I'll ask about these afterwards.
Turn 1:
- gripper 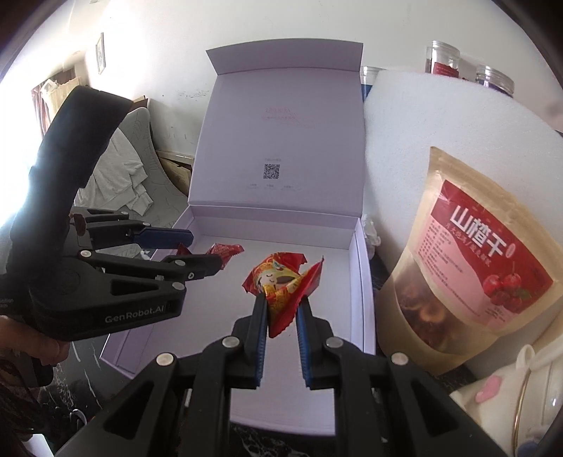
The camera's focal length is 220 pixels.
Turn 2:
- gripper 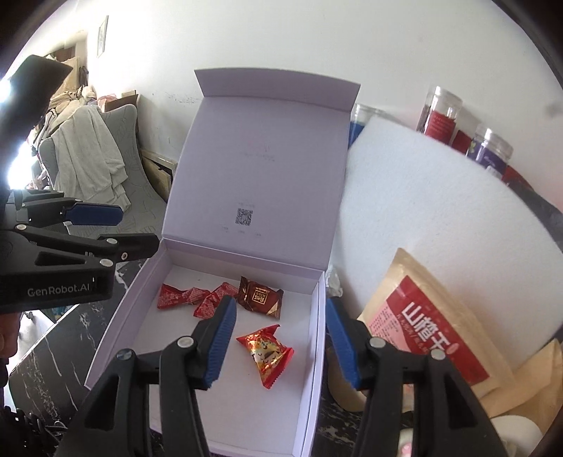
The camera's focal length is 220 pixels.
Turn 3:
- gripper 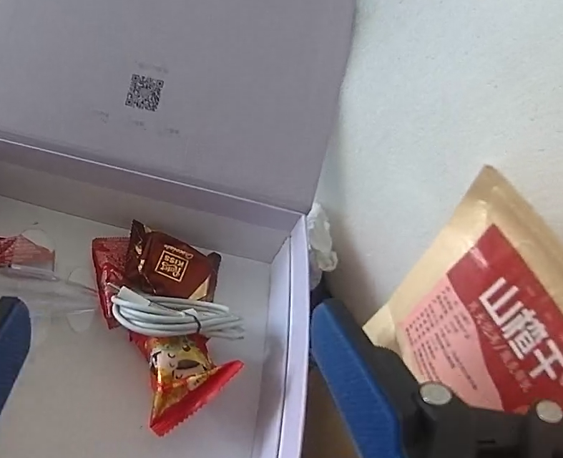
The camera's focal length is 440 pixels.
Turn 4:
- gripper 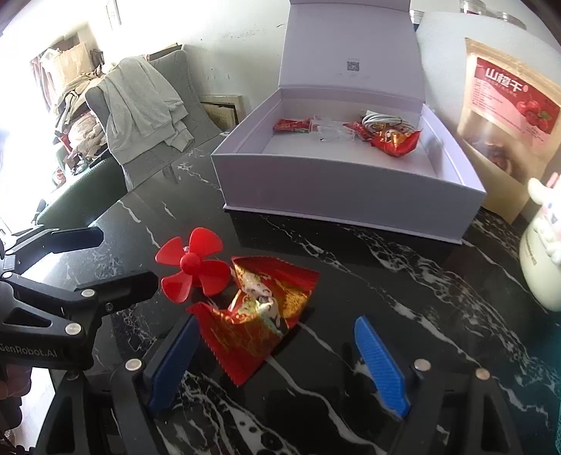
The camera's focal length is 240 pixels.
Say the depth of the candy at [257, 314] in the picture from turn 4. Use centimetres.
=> about 12.0 centimeters
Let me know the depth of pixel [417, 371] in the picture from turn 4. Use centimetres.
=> about 6.0 centimeters
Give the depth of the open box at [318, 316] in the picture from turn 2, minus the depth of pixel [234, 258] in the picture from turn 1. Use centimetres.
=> -3.8 centimeters
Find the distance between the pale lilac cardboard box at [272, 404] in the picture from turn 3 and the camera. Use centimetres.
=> about 22.4 centimeters
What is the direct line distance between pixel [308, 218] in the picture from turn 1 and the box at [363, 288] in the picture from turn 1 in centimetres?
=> about 10.9 centimeters
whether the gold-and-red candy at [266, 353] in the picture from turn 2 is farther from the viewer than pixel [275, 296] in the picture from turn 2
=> no
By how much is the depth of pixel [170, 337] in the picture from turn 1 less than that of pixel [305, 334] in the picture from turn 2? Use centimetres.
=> 5.6 centimeters
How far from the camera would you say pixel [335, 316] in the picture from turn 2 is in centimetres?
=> about 9.8 centimeters
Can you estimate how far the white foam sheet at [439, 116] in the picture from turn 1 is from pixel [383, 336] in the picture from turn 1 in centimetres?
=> about 22.6 centimeters
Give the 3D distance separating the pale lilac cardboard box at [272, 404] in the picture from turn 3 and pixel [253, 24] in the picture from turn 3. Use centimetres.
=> about 21.5 centimeters
